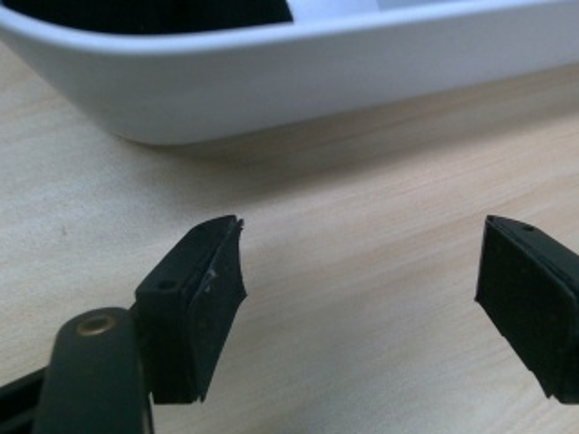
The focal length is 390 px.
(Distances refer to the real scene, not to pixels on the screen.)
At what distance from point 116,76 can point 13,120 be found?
0.081 metres

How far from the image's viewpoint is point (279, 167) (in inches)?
5.67

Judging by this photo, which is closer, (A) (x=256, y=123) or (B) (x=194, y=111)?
(B) (x=194, y=111)

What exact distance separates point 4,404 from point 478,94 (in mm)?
181

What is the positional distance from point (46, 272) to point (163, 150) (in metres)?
0.052

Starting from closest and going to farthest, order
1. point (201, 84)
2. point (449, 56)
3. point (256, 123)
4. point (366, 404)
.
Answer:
1. point (201, 84)
2. point (449, 56)
3. point (256, 123)
4. point (366, 404)

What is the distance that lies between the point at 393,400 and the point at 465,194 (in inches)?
3.44

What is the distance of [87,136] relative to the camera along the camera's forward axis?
0.434 feet

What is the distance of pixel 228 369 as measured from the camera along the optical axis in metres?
0.134

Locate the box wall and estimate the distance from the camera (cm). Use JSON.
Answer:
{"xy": [319, 75], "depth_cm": 8.9}

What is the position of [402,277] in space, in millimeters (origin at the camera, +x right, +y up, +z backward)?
(44, -24, -150)

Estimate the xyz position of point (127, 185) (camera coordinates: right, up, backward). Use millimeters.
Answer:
(-53, 10, -133)

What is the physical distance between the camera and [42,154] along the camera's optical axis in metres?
0.130

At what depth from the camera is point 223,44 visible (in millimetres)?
64

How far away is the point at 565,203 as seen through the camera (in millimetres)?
171

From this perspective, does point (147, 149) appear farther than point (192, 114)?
Yes

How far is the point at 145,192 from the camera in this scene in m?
0.134

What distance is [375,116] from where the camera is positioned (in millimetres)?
154
